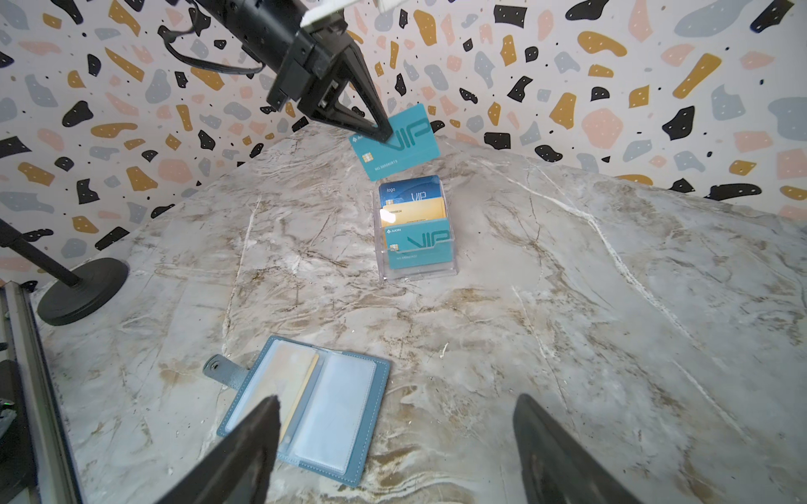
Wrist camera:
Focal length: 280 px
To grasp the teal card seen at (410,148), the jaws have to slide right.
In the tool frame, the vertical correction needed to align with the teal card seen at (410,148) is 4 cm up.
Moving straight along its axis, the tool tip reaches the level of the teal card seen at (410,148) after 24 cm.
